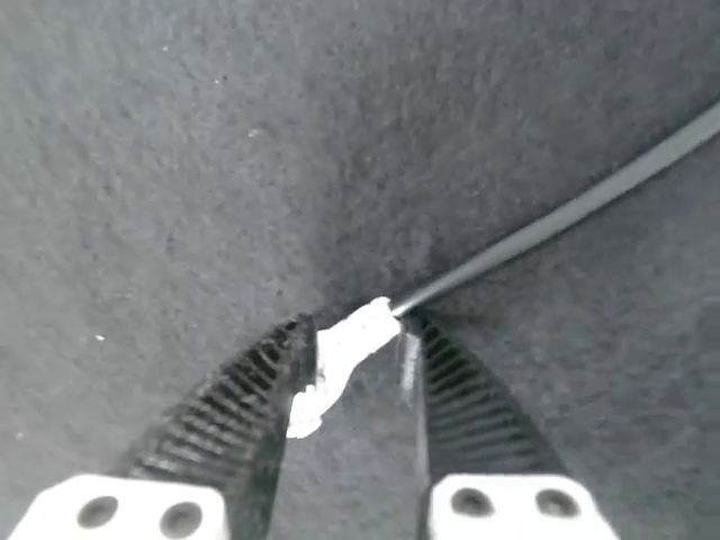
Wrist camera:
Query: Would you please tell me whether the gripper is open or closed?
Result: Partly open
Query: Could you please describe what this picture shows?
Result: A gripper with two black ribbed fingers is positioned around a small white object at the end of a thin grey cord-like strand, on a dark grey surface.
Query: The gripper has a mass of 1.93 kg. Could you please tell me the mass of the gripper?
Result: 1.93 kg
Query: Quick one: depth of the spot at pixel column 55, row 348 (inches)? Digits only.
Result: 6.2
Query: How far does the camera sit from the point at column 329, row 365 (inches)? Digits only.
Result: 5.0
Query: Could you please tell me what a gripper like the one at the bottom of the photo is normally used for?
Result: It is normally used for grasping and moving objects.
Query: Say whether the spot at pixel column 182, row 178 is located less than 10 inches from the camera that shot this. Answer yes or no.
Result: Yes
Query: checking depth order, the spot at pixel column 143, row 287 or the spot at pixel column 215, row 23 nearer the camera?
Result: spot at pixel column 215, row 23
